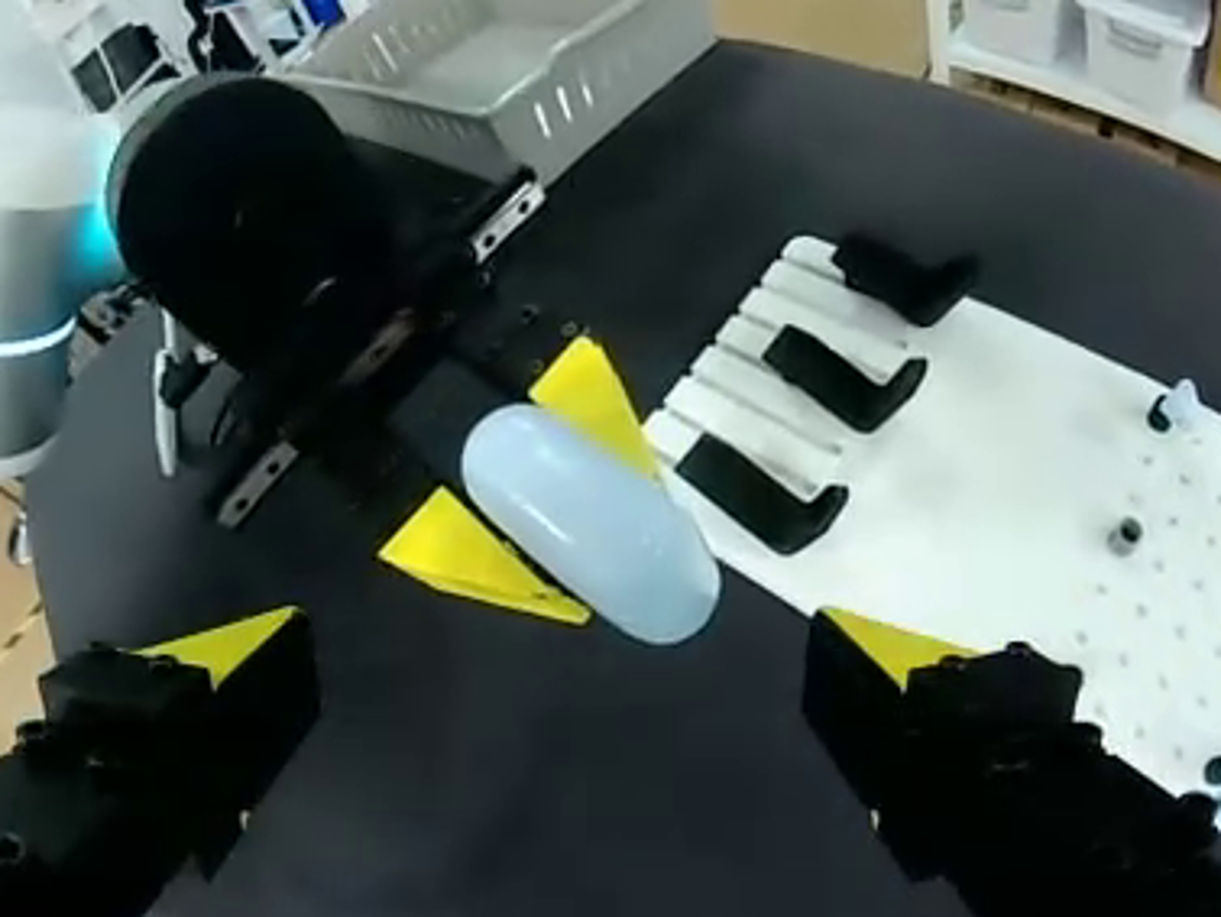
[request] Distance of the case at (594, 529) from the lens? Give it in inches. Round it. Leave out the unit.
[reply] 4
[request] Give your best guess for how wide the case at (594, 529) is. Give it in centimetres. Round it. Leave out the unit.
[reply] 2
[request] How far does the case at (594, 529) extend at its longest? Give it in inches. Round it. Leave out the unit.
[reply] 2
